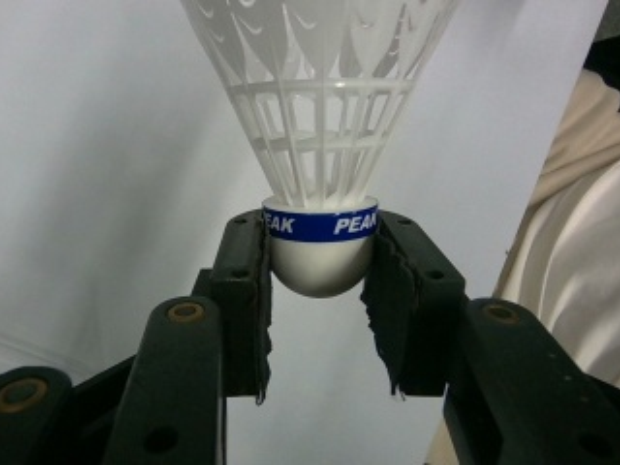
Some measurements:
From the camera's viewpoint, is point (320, 312) closer in than the shuttlecock located at (314, 146)?
No
farther from camera: point (152, 252) or point (318, 212)?
Point (152, 252)
Depth estimate for point (526, 219), please. Use centimeters.
33.0 cm
Identify the one closer to the camera: point (336, 150) or point (506, 165).
Point (336, 150)
Measure point (589, 175) to the shuttlecock located at (314, 146), straight line. Use centimeters.
33.5 cm
How far off is point (320, 312) from point (318, 212)? Use centimeters.
17.4 cm
